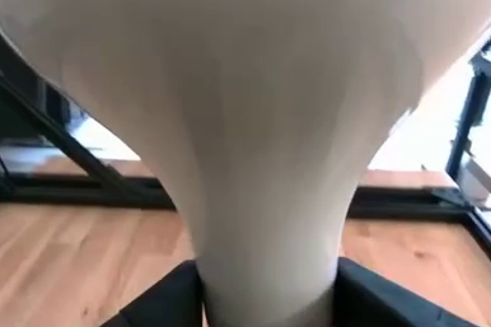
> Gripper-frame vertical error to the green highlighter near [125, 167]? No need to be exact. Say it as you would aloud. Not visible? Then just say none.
none
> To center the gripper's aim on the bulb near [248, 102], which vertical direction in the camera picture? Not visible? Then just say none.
Up
